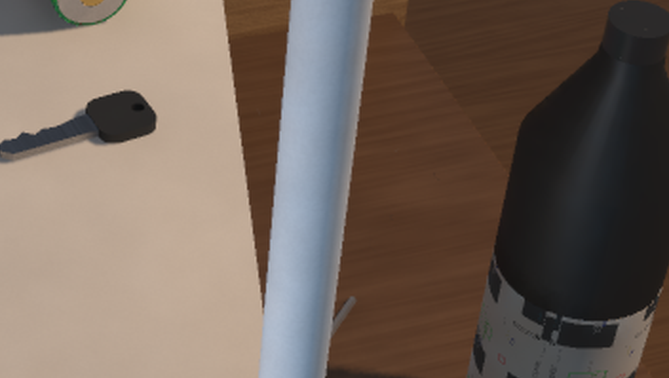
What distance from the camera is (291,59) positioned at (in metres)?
0.314

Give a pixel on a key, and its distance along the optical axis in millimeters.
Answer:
(97, 120), 483 millimeters

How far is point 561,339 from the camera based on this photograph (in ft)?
2.814

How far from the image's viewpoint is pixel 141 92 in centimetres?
50.1

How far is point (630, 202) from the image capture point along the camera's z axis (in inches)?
31.34

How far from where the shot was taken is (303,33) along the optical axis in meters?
0.307

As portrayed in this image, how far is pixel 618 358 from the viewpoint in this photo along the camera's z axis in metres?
0.874

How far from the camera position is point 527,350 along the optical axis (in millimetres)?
873

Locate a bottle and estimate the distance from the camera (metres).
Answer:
(576,270), 0.826 metres

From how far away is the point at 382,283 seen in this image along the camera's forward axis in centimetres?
107.5
